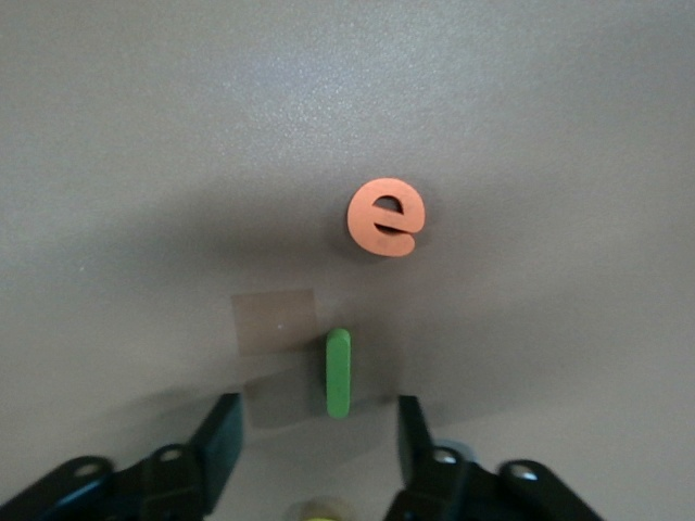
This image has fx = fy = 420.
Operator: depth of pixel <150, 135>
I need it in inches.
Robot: Its depth is about 5.5 inches.
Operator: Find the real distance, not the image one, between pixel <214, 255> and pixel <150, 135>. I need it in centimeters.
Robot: Estimated: 4.5 centimeters.
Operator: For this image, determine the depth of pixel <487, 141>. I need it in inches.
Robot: Depth: 5.6 inches.
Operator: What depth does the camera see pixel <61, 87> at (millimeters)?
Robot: Roughly 135 millimeters.
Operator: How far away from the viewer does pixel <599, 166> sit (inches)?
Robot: Around 5.7 inches.
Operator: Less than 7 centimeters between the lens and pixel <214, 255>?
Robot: no
